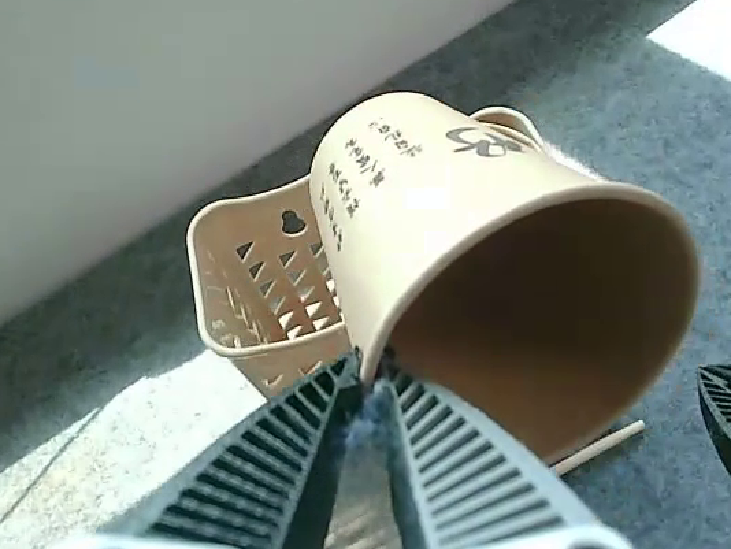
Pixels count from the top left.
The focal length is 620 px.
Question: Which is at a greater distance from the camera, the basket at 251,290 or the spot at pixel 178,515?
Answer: the basket at 251,290

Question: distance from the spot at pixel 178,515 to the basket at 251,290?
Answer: 21.3 centimeters

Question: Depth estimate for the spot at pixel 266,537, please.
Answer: 8.6 centimeters

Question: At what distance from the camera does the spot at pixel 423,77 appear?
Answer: 52.3 centimeters

